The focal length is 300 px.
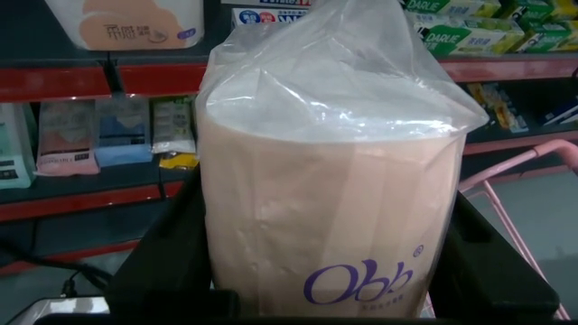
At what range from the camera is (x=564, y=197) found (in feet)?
5.35

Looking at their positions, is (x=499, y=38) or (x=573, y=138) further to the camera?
(x=573, y=138)

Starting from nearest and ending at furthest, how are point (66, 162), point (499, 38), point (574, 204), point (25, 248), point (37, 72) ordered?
point (37, 72), point (499, 38), point (66, 162), point (25, 248), point (574, 204)

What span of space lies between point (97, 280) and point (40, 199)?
47.0cm

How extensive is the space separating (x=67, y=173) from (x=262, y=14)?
1.954 feet

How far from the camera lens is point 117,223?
1.04 m

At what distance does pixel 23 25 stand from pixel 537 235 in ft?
6.72

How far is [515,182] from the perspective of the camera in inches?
61.20

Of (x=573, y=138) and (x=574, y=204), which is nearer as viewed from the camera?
(x=573, y=138)

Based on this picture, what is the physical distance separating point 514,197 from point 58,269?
2.04m

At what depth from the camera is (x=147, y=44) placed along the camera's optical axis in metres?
0.36

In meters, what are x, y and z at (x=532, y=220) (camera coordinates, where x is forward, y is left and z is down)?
(1.527, -1.281, 0.296)

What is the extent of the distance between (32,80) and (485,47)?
2.180 ft

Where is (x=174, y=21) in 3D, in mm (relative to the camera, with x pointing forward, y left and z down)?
(339, 127, -164)

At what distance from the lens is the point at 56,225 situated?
39.05 inches

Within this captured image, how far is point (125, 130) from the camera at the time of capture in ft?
2.33

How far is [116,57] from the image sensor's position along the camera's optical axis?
356 mm

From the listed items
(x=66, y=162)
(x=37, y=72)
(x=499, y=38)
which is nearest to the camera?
(x=37, y=72)

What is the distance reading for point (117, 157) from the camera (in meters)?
0.70

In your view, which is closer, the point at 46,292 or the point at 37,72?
the point at 37,72

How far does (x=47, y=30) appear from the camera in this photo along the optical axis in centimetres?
35.4

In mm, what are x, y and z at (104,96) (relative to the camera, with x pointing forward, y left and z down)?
(375, 229, -86)

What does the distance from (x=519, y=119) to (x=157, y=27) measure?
1.23m
